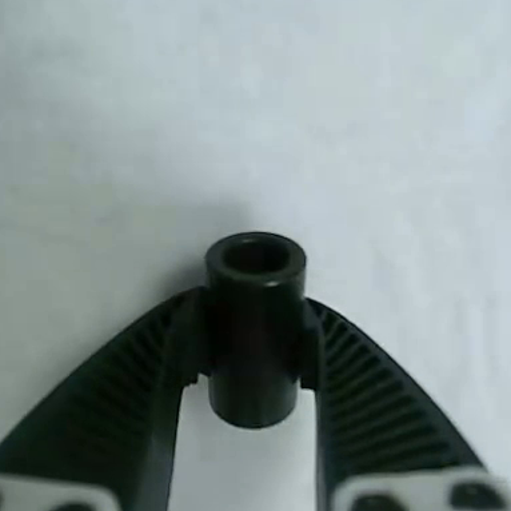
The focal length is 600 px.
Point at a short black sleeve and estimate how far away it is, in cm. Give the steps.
Pixel: (258, 375)
Endpoints: (261, 232), (261, 427)
Span in the image = 427 − 232 = 195 px
Physical span ≈ 4.0 cm
Distance from the camera = focal length × physical span ÷ span in the image = 600 × 4.0 ÷ 195 = 12.3 cm
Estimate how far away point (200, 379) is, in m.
0.126
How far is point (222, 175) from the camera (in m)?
0.122
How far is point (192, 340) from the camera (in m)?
0.114
